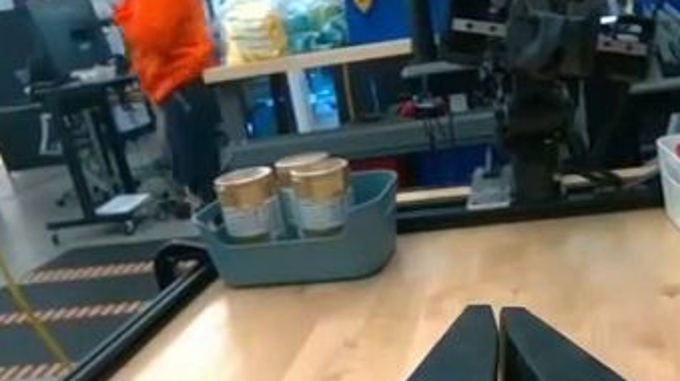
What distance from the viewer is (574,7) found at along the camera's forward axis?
21.11 inches

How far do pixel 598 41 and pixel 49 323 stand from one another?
3087 mm

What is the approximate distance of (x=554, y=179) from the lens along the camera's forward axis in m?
0.730

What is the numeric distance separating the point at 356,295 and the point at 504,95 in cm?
27.3

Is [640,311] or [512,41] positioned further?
[512,41]

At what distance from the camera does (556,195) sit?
73.6 centimetres

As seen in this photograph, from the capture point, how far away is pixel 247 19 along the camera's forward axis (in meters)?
2.459

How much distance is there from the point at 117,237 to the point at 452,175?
270.9cm

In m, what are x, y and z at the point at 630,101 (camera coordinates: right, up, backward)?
(0.515, 0.159, -1.101)

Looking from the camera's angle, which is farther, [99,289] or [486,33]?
[99,289]

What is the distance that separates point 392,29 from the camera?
2.361 m

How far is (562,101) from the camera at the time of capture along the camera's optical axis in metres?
0.689

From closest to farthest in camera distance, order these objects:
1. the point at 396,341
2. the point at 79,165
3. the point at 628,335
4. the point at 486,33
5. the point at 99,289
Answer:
the point at 628,335 → the point at 396,341 → the point at 486,33 → the point at 99,289 → the point at 79,165

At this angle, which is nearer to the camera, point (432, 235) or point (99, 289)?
point (432, 235)

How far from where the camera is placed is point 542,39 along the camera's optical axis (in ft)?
1.728

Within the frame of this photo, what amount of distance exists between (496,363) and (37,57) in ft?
15.020

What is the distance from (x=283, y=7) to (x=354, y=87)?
0.417 meters

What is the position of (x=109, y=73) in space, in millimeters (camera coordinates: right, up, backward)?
(-1453, 743, -4476)

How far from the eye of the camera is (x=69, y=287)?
141.15 inches

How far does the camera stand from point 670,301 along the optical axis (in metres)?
0.483

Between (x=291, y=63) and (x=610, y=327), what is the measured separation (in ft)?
6.610

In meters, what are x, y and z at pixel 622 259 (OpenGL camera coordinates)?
(0.266, -0.065, -0.578)

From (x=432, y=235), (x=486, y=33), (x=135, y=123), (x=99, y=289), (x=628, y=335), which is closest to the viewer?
(x=628, y=335)
